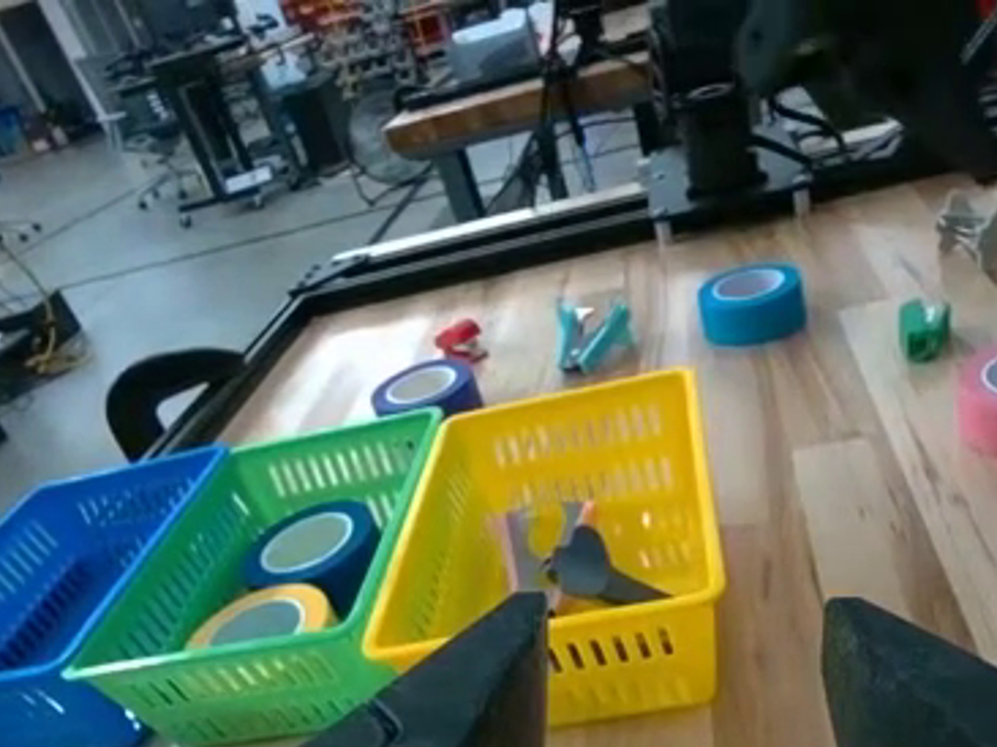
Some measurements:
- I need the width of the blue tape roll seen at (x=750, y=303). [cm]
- around 6.3 centimeters
